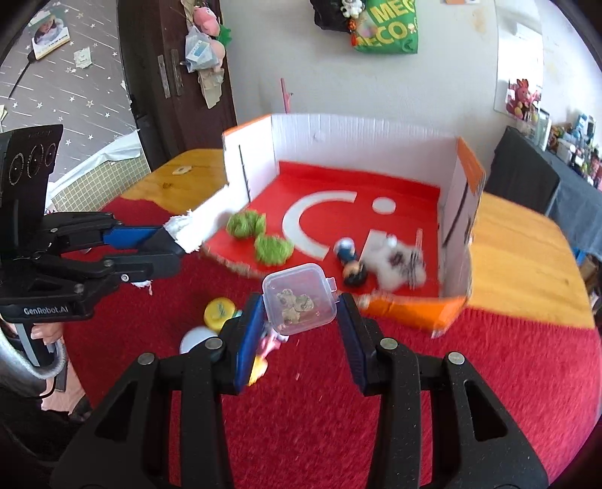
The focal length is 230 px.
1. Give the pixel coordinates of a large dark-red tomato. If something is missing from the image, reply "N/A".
N/A
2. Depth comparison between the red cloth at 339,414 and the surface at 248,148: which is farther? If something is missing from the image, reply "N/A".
surface at 248,148
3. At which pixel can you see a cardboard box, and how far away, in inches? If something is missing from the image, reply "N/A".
461,173, 7.9 inches
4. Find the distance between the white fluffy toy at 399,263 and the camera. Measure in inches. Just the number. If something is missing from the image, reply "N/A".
7.8
